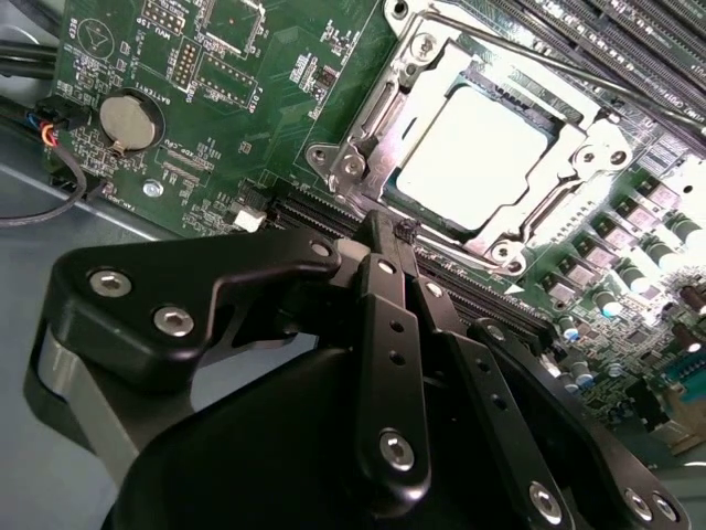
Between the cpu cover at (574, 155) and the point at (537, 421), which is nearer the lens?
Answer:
The point at (537, 421) is the nearer one.
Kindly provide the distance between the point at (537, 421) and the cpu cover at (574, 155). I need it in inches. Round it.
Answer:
Estimated: 4 in.
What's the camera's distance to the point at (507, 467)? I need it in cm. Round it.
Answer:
It's 7 cm away.
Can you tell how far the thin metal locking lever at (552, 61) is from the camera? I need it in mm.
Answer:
Its depth is about 140 mm.
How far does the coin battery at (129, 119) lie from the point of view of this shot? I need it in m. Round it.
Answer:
About 0.16 m from the camera.
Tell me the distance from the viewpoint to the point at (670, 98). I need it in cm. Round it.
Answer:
About 14 cm from the camera.
